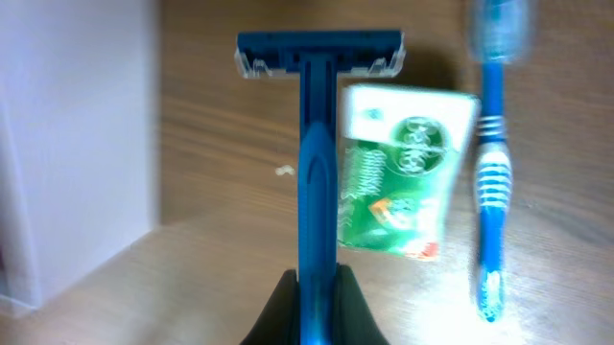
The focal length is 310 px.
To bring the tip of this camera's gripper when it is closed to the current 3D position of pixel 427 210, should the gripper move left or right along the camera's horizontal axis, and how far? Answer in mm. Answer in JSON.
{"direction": "right", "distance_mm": 60}

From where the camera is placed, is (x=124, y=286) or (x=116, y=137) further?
(x=124, y=286)

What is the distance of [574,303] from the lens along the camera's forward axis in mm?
176

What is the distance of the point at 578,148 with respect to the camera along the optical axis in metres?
0.154

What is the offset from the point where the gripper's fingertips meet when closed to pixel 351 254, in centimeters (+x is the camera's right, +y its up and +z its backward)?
(3.1, -1.9, -10.9)

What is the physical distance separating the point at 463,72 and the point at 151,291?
0.282 metres

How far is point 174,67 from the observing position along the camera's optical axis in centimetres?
19.7

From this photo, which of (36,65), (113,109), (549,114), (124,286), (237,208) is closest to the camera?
(36,65)

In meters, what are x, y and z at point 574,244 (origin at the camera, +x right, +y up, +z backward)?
(0.146, -0.040, -0.167)

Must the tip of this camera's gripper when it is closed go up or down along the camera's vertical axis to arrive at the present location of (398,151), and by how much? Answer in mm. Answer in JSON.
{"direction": "up", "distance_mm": 44}

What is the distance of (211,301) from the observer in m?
0.248

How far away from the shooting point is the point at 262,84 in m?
0.185

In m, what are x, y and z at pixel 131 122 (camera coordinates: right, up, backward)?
(-0.106, 0.030, -0.190)

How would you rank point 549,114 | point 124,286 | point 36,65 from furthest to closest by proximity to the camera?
point 124,286 > point 549,114 > point 36,65

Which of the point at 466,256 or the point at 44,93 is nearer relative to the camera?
the point at 44,93

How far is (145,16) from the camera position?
0.182 metres

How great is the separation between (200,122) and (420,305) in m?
0.186

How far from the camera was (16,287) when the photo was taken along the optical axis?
15.2 cm

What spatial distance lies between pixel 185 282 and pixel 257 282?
6.4cm

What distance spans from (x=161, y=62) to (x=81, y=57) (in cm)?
5.4

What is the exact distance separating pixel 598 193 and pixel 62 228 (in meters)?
0.275

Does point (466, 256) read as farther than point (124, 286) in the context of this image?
No

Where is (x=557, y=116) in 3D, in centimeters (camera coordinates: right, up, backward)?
(12.5, 2.7, -15.2)

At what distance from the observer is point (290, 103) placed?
0.185m

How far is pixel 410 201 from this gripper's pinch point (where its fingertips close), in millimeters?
79

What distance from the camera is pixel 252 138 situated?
0.647ft

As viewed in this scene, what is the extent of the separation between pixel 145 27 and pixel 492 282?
0.817ft
